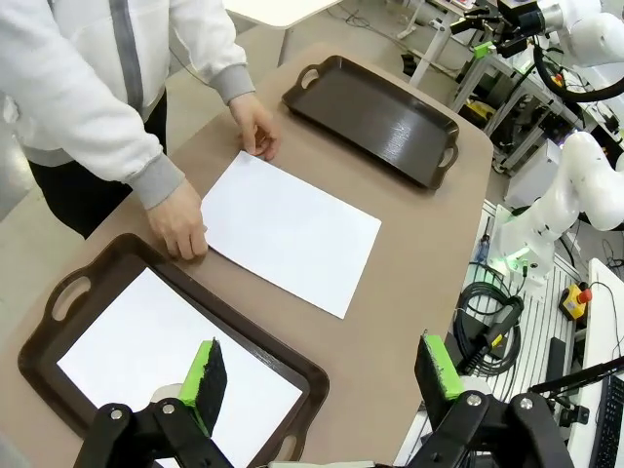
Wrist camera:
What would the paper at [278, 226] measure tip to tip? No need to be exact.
30 cm
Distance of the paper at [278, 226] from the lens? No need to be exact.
60 cm
